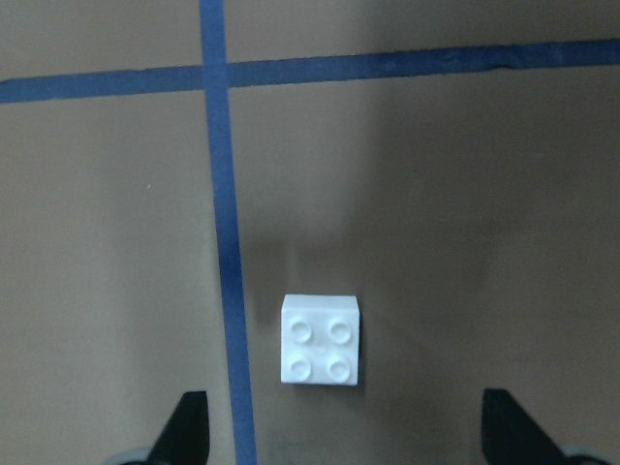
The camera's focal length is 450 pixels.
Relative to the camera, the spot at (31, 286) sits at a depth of 20.7 cm.
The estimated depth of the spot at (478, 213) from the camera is 19.2 cm.
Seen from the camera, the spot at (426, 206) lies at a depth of 19.2 cm.
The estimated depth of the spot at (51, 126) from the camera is 19.5 cm.
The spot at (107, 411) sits 21.5 cm from the camera.
